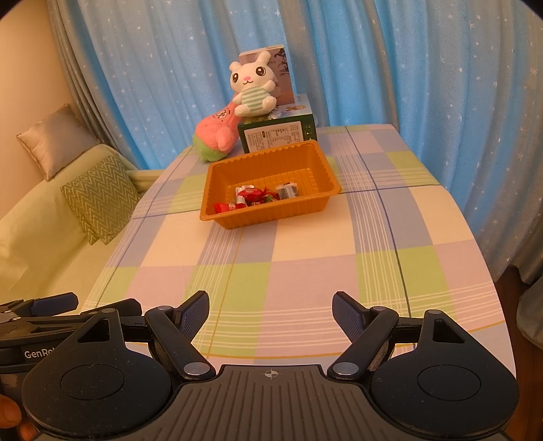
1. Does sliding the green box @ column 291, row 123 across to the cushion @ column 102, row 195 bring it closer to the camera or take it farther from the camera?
Farther
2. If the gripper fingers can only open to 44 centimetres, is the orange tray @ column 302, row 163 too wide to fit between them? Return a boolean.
False
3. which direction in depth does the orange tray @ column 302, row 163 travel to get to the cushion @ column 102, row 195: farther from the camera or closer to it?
Farther
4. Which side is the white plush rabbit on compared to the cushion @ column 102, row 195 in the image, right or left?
Right
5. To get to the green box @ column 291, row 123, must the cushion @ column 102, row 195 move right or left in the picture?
Right
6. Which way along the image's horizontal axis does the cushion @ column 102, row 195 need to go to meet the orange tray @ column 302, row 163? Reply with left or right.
Right
